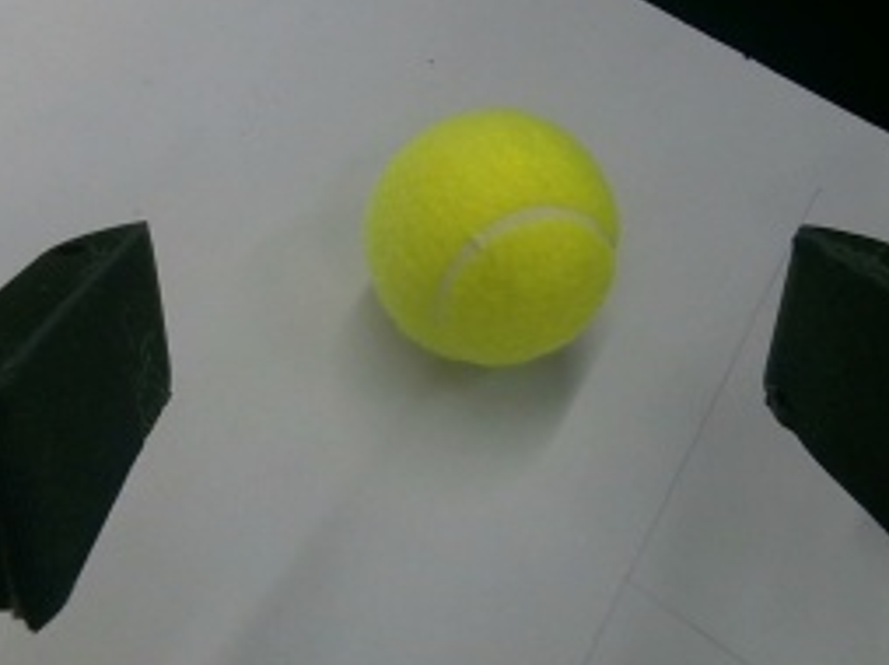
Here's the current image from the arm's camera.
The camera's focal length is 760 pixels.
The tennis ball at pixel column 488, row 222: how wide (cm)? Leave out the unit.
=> 6.2
